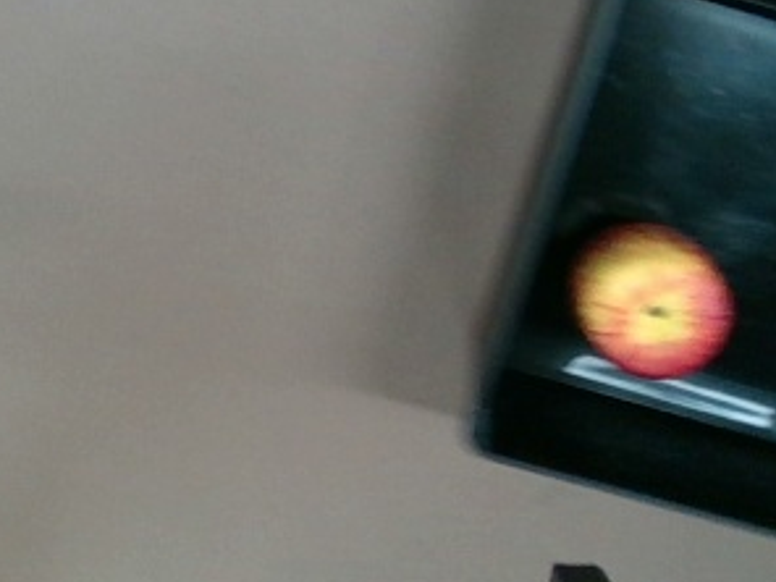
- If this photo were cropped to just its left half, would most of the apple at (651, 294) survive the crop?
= no
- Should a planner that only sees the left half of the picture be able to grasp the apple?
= no
